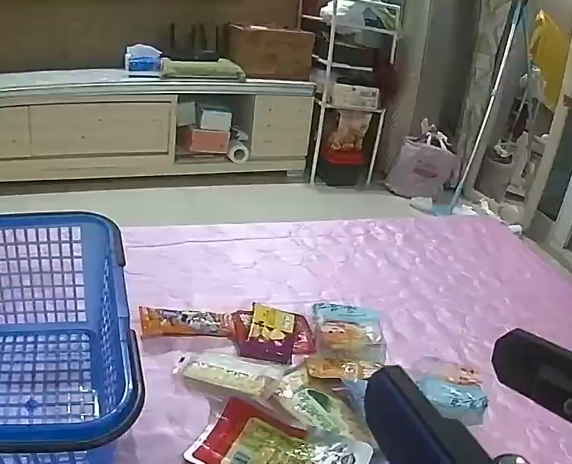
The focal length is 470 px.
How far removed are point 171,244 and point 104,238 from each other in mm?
212

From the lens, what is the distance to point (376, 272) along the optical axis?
640mm

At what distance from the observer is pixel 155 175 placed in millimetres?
1742

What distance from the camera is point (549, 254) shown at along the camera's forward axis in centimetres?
182.5

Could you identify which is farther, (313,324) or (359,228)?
(359,228)

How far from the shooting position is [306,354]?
478mm

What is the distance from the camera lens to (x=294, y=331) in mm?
490

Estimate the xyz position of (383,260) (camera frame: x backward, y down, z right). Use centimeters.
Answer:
(-67.4, 4.0, 14.4)

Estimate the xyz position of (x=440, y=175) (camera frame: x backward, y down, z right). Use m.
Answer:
(-1.994, -0.242, 0.697)

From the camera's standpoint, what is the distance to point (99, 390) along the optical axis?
0.375m

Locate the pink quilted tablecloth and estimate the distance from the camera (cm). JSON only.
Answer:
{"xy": [387, 267], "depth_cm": 65.4}

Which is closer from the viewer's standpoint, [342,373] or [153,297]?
[342,373]

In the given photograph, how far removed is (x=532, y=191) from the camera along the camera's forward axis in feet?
6.033

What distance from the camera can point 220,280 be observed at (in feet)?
1.835

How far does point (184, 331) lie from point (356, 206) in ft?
4.871

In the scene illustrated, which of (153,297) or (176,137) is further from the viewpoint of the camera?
(176,137)

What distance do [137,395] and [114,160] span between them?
1548 mm

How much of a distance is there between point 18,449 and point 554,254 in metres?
2.105
